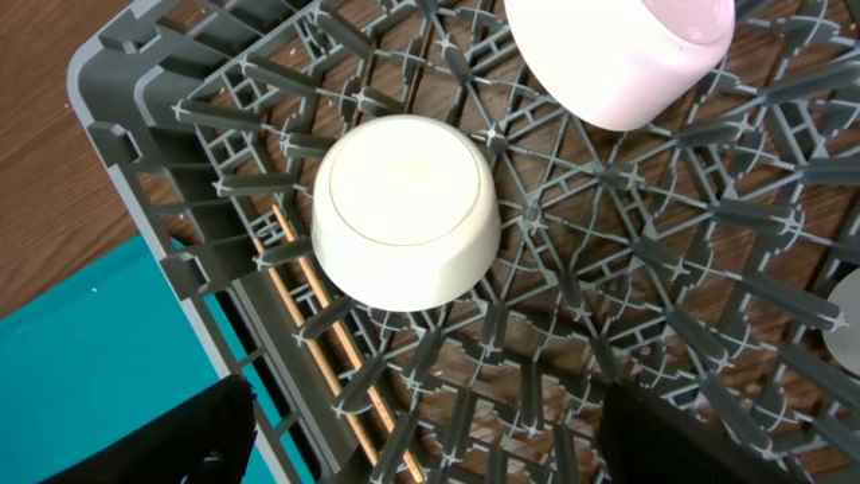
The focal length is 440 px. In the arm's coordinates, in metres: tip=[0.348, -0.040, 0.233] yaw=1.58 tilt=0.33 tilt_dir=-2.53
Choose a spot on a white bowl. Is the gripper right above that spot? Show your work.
White bowl: at (405, 230)
Spot straight below the gripper: (479, 263)
Gap right in the image ~ -0.036 m
Gap up in the image ~ 0.019 m
Image right, in the arm's axes = (cos(yaw), sin(yaw)) = (cos(1.58), sin(1.58)) = (-0.009, 1.000)
Image up, in the arm's axes = (-sin(yaw), cos(yaw)) = (-1.000, -0.009)
Move = gap right * image right + gap up * image up = -0.036 * (-0.009, 1.000) + 0.019 * (-1.000, -0.009) = (-0.019, -0.036) m
New position = tip + move = (0.348, -0.040) + (-0.019, -0.036) = (0.329, -0.076) m
Distance to move = sqrt((-0.019)**2 + (-0.036)**2) = 0.041 m
Lined up (within 0.02 m)? 0.041 >= 0.02, so no
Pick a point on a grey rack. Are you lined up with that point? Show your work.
Grey rack: at (219, 116)
Spot straight below the gripper: (479, 263)
Gap right in the image ~ -0.179 m
Gap up in the image ~ 0.085 m
Image right, in the arm's axes = (cos(yaw), sin(yaw)) = (cos(1.58), sin(1.58)) = (-0.009, 1.000)
Image up, in the arm's axes = (-sin(yaw), cos(yaw)) = (-1.000, -0.009)
Move = gap right * image right + gap up * image up = -0.179 * (-0.009, 1.000) + 0.085 * (-1.000, -0.009) = (-0.083, -0.180) m
New position = tip + move = (0.348, -0.040) + (-0.083, -0.180) = (0.265, -0.220) m
Distance to move = sqrt((-0.083)**2 + (-0.180)**2) = 0.198 m
Lined up (within 0.02 m)? 0.198 >= 0.02, so no
